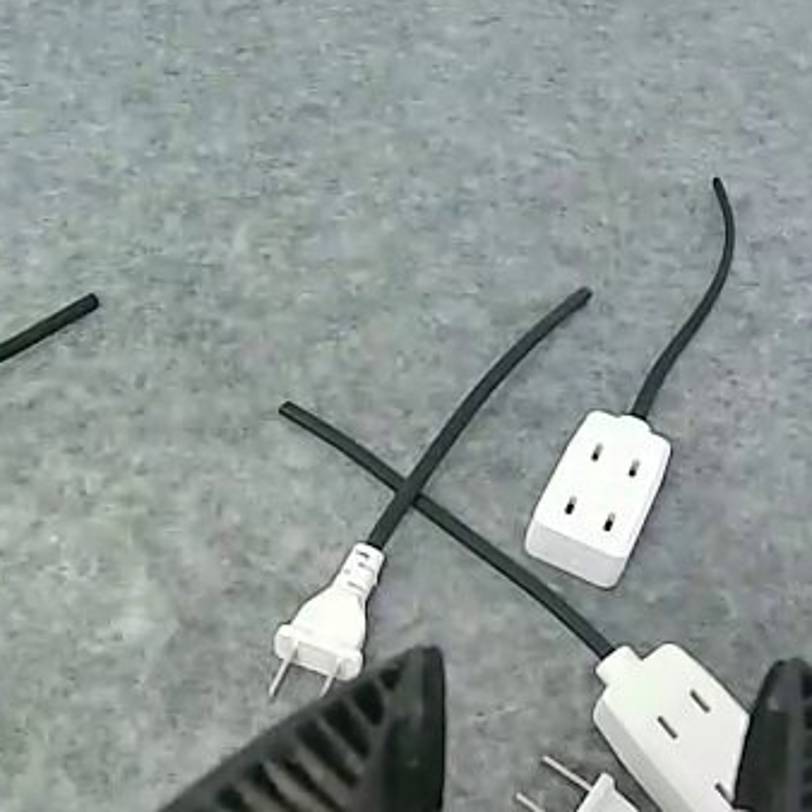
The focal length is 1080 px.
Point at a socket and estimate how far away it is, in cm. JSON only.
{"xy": [601, 496], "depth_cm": 30.9}
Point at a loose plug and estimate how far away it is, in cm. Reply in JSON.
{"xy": [325, 630], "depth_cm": 28.9}
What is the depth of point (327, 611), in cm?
29.2
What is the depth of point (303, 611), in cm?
29.2
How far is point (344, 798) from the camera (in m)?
0.101
